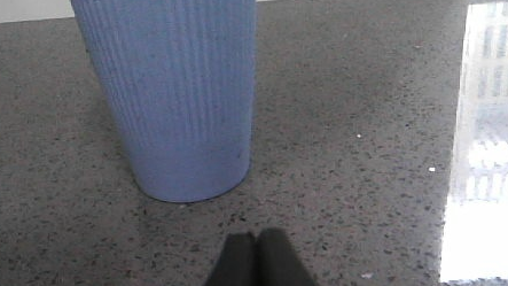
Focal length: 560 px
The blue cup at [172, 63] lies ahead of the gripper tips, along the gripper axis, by 0.11 meters.
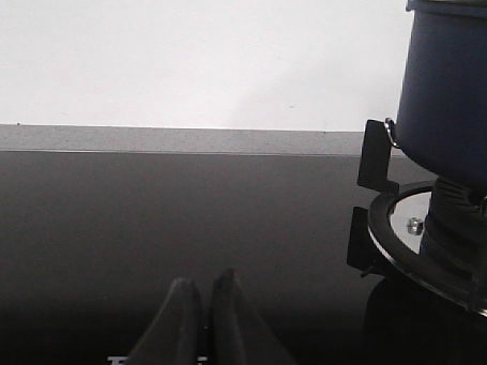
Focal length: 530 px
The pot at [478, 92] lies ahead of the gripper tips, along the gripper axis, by 0.15 meters.
